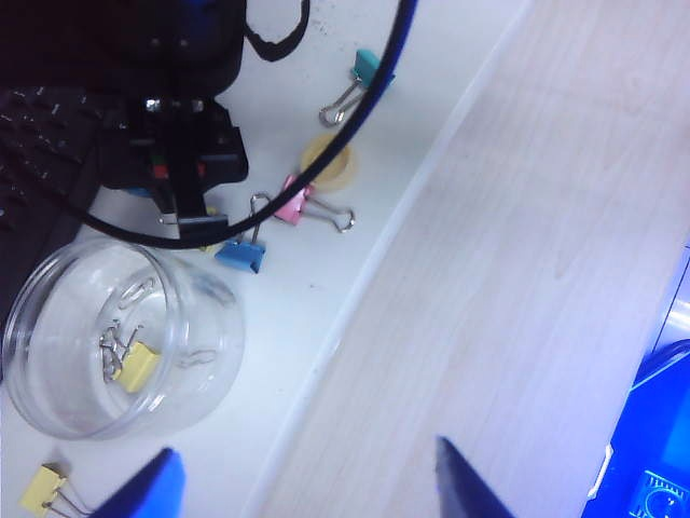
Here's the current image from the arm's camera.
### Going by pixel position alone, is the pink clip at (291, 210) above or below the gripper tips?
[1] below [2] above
2

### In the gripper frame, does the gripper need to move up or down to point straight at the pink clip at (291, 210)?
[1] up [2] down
2

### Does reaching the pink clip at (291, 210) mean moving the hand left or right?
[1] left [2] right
1

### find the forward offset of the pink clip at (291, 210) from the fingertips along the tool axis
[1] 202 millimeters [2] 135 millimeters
1

